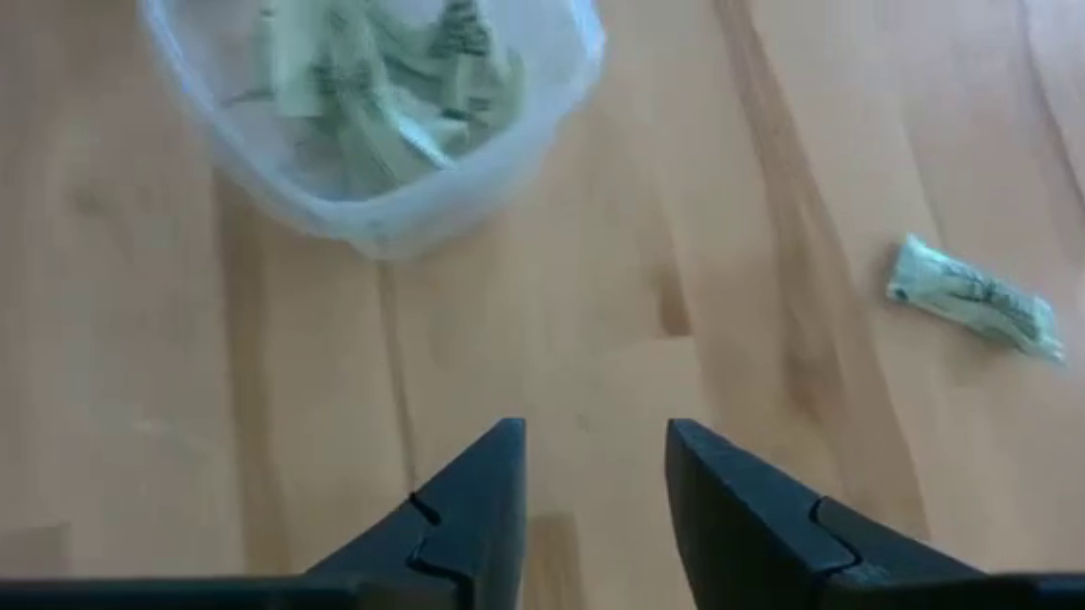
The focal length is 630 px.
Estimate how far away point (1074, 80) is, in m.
0.219
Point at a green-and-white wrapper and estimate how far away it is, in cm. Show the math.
Pixel: (938, 283)
Edges: (896, 264), (1056, 329)
Size in the image = √((1056 − 896)² + (329 − 264)²) = 173 px
Real size ≈ 5.3 cm
Distance from the camera = focal length × real size ÷ size in the image = 630 × 5.3 ÷ 173 = 19.3 cm
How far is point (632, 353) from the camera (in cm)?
18.5
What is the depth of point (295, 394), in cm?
17.3
